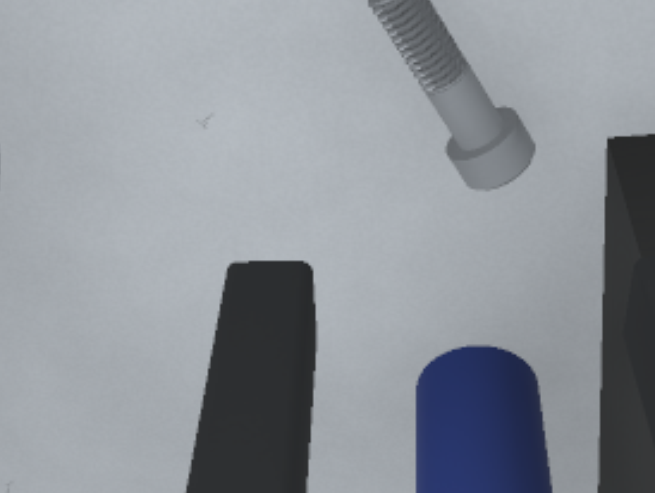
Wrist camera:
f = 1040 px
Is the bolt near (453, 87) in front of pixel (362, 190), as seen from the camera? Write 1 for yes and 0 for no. 1
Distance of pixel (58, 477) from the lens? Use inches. Approx. 8.8 inches.
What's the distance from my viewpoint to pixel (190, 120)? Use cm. Approx. 16.9 centimetres.
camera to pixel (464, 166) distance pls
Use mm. Approx. 157 millimetres.
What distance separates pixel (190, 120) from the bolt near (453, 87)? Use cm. Approx. 4.4 centimetres.
